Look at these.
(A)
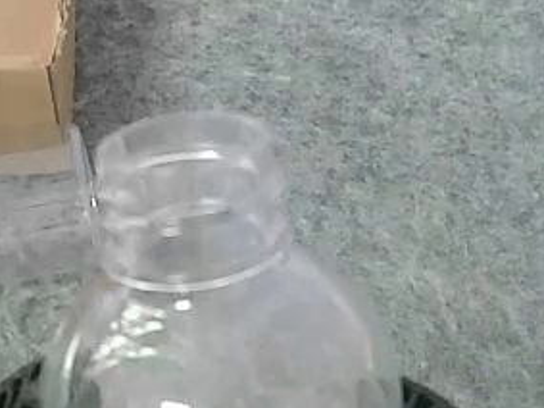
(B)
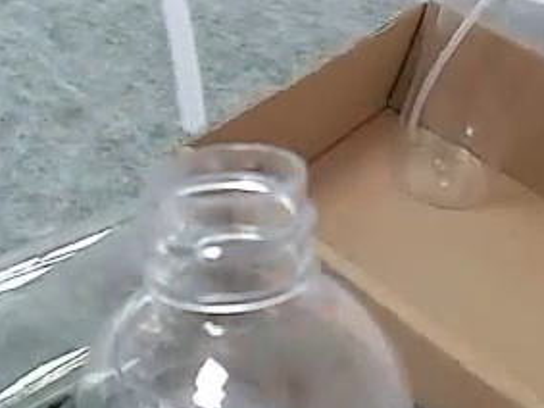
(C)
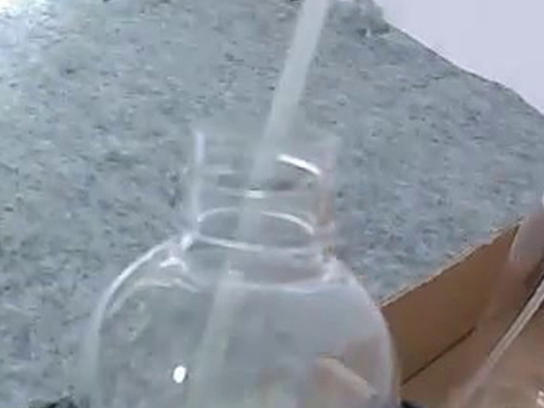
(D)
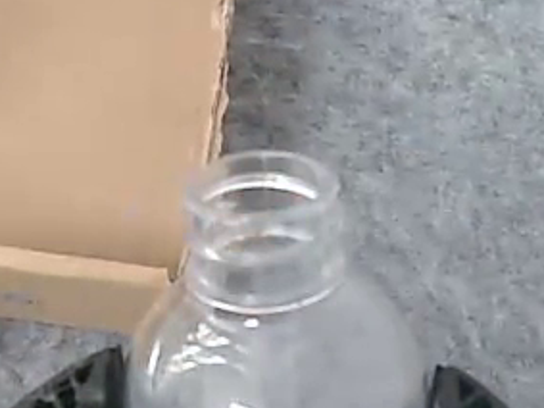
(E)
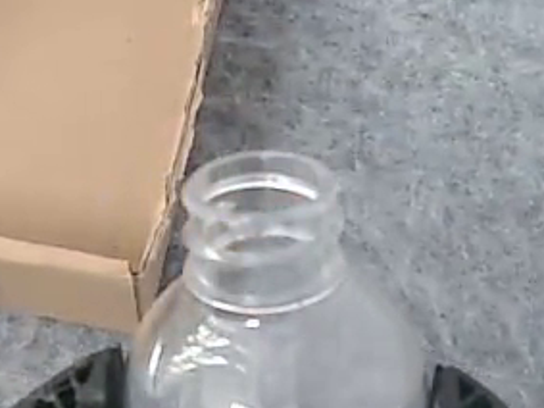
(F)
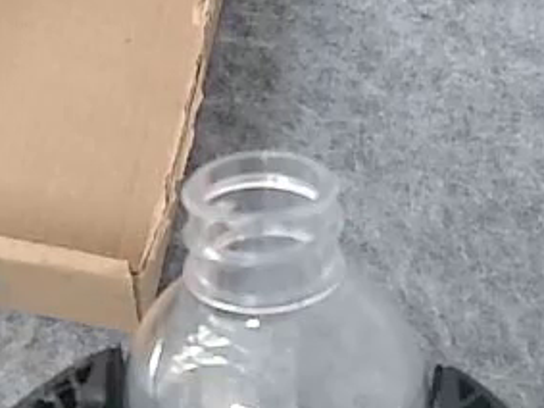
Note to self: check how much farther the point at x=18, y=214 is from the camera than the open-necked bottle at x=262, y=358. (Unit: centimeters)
13.5cm
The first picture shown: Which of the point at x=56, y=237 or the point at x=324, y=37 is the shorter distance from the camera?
the point at x=56, y=237
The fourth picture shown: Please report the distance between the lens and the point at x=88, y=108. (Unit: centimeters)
28.1cm
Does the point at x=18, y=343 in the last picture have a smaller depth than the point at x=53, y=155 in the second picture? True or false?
true
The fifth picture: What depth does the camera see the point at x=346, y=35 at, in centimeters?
30.5cm
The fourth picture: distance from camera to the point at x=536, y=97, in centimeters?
29.7cm
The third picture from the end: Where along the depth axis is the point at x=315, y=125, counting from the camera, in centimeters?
28.6cm
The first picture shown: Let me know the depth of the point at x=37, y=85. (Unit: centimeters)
23.7cm
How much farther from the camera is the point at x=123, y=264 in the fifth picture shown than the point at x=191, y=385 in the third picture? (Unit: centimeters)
7.8cm
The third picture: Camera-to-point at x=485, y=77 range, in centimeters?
51.0cm
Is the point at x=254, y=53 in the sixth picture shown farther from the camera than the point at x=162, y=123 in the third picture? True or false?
false
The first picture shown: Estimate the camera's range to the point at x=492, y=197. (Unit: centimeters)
28.5cm
